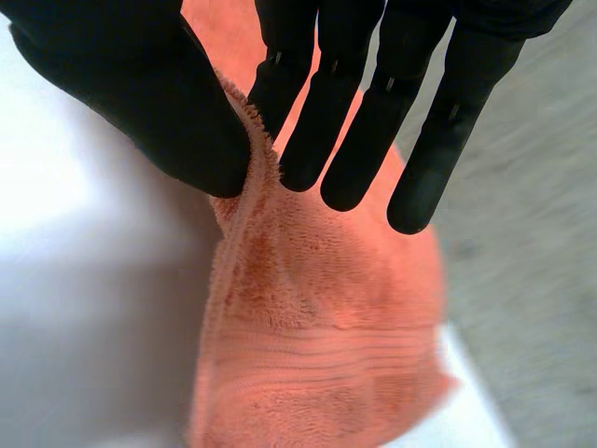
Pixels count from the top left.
Is it point 450,304 or point 492,434 that's closer to the camera?
A. point 492,434 B. point 450,304
A
Say the depth of point 502,202.
A. 1236 mm B. 780 mm C. 492 mm D. 310 mm
C
Given 700 mm, is point 494,308 nearer the camera than that?
A. No B. Yes
B
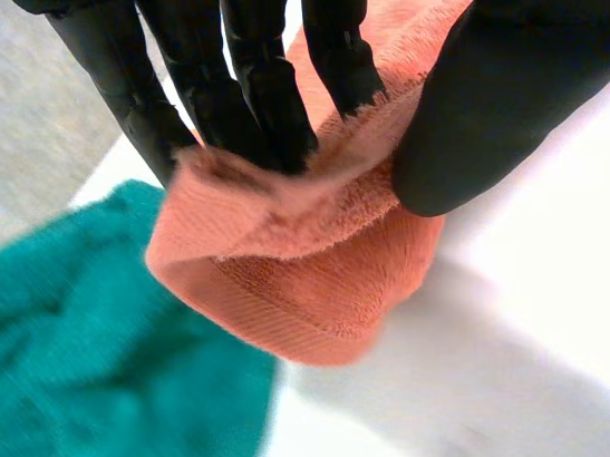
Is it point 25,124 or point 520,256 that's closer to the camera?
A. point 25,124 B. point 520,256
B
Say the depth of point 544,208.
A. 336 mm B. 166 mm
B
Given 450 mm, is point 255,427 nearer the camera than that?
A. Yes B. No
A
